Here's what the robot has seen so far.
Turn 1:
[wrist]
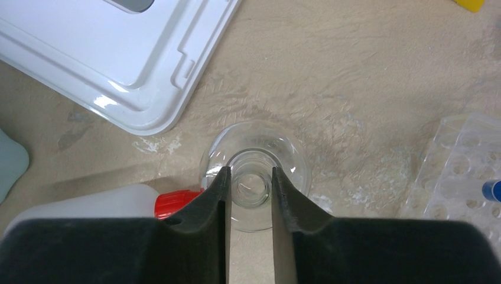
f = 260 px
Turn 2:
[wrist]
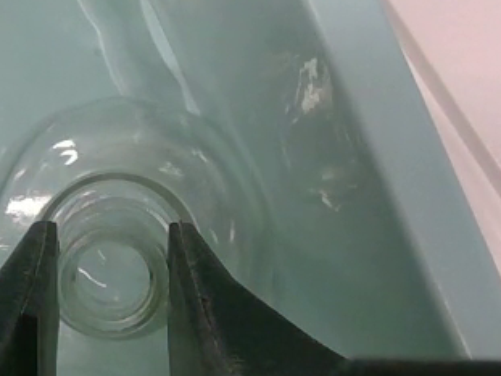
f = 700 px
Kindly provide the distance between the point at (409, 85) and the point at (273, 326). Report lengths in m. 0.047 m
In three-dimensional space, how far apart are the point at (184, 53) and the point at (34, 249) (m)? 0.130 m
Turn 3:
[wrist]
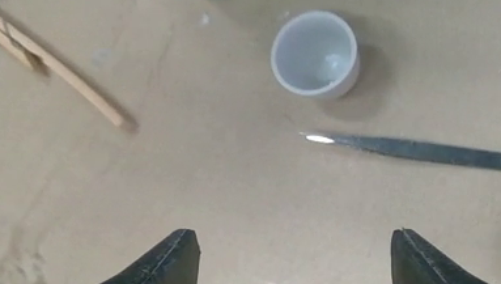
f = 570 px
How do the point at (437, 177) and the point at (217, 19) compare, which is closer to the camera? The point at (437, 177)
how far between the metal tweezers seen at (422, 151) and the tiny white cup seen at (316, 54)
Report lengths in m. 0.077 m
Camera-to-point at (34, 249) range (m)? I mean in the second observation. 0.119 m
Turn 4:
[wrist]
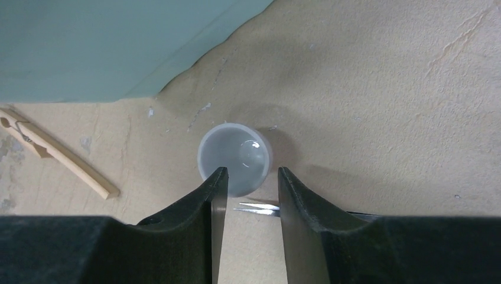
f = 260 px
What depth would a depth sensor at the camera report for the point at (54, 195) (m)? 0.269 m
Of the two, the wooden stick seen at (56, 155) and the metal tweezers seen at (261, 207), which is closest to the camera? The metal tweezers
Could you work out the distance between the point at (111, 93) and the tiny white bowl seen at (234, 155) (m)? 0.085 m
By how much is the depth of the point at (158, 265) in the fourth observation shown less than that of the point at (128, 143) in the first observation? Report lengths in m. 0.183 m
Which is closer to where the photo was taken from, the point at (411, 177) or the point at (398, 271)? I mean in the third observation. The point at (398, 271)
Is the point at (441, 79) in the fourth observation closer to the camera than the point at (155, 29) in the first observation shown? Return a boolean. True
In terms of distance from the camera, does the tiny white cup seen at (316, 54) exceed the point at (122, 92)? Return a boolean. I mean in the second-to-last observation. False
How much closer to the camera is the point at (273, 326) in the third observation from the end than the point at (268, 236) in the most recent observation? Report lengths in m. 0.097 m
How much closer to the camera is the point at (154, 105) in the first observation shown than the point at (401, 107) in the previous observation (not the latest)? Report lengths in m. 0.088 m
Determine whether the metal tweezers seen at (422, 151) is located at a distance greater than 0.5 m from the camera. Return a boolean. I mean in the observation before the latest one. False
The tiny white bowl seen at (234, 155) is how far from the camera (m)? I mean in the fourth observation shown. 0.168 m
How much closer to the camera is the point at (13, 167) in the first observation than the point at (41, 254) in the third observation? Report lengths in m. 0.179 m
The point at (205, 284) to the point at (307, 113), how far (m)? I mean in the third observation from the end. 0.055 m
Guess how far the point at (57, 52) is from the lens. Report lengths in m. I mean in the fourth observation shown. 0.102 m
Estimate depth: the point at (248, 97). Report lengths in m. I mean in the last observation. 0.185 m
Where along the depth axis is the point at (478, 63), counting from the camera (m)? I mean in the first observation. 0.211 m
